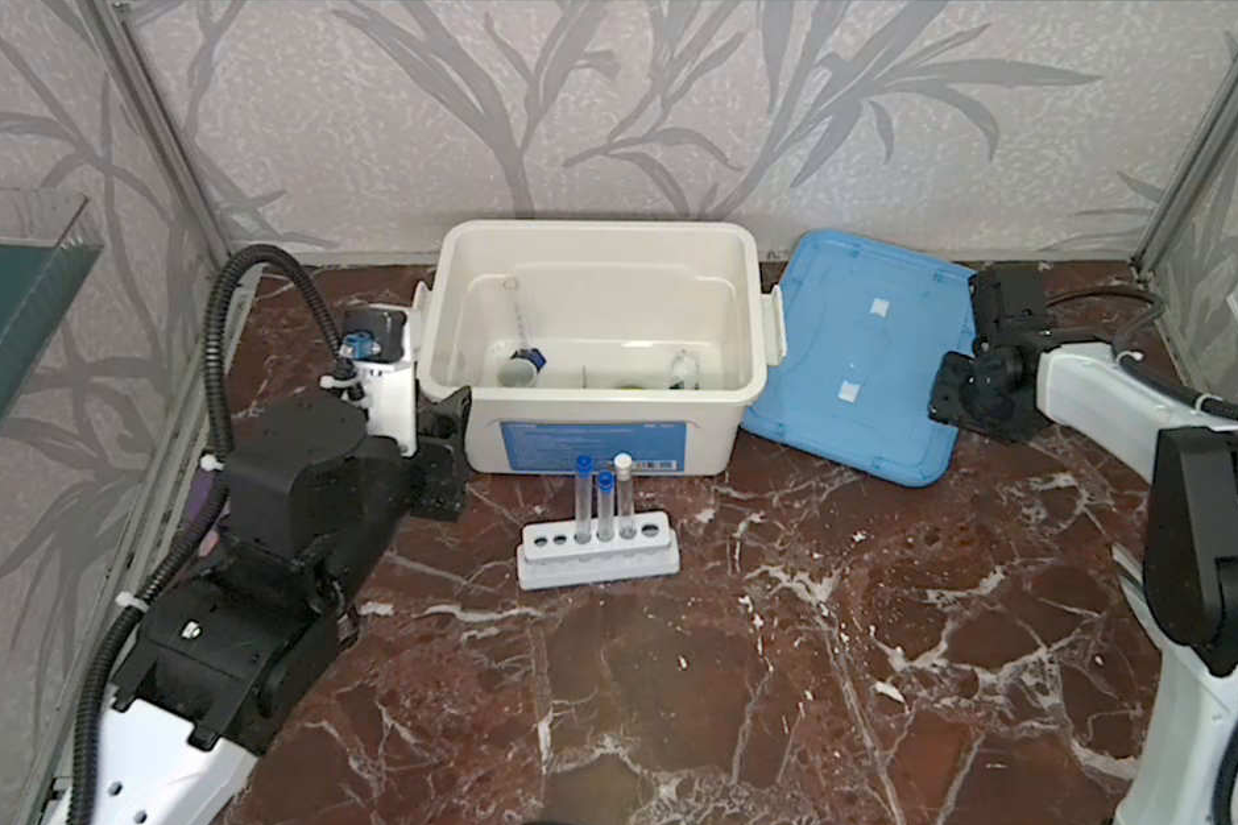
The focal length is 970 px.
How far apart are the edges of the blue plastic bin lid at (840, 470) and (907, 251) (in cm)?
34.0
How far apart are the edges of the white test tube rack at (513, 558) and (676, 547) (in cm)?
16.0
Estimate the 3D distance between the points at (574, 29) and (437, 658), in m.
0.661
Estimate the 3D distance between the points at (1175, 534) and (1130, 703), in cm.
41.3
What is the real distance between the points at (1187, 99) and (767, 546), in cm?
70.6
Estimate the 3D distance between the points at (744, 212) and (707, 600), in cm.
51.4
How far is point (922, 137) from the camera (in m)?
1.158
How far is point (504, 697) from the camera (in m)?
0.894
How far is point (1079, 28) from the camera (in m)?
1.048
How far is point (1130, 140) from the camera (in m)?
1.163
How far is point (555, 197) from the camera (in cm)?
121.9
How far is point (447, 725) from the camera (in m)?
0.875
